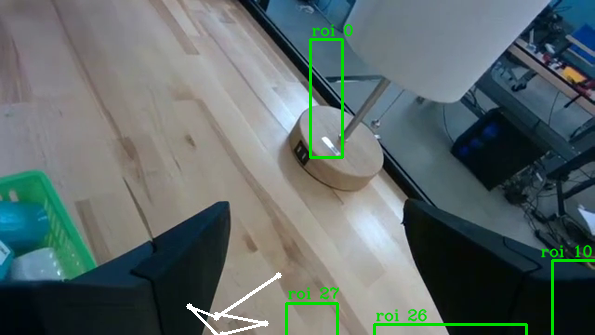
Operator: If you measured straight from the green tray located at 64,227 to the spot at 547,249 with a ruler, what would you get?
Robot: 3.08 m
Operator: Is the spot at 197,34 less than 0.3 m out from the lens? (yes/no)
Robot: no
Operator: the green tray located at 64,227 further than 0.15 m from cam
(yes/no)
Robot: yes
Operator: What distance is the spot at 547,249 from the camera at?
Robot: 2.35 m
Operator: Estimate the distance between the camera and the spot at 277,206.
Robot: 0.36 m
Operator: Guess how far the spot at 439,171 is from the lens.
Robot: 2.41 m
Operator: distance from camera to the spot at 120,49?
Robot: 0.41 m
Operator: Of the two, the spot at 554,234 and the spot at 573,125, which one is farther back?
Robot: the spot at 573,125
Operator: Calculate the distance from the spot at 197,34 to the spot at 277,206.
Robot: 0.34 m
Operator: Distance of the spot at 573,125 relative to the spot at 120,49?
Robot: 3.93 m
